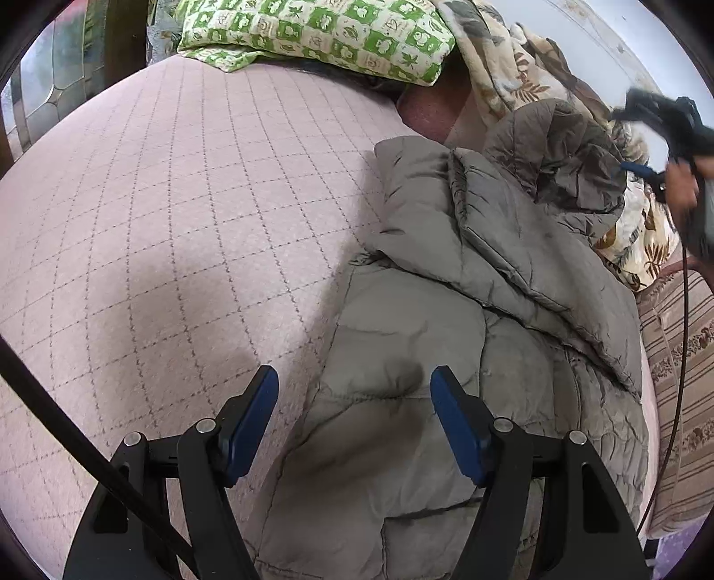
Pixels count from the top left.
The pink quilted bed cover at (178, 213) and the olive-grey quilted hooded jacket at (469, 339) sit about 22.3 cm from each other.
The spot at pixel (163, 203) and the hood at (562, 155) sit about 50.8 cm from each other.
The spot at pixel (295, 498) and the spot at pixel (568, 258) sit about 25.9 cm from each other.
The spot at pixel (251, 337) and the spot at pixel (284, 516) sit about 9.9 cm from each other.
The spot at pixel (372, 514) and the spot at pixel (496, 151) sit about 41.7 cm from each other.
The hood at (562, 155) has a depth from the camera of 29.0 cm.
The distance from the camera to the spot at pixel (372, 514) comes out to 9.4 cm.
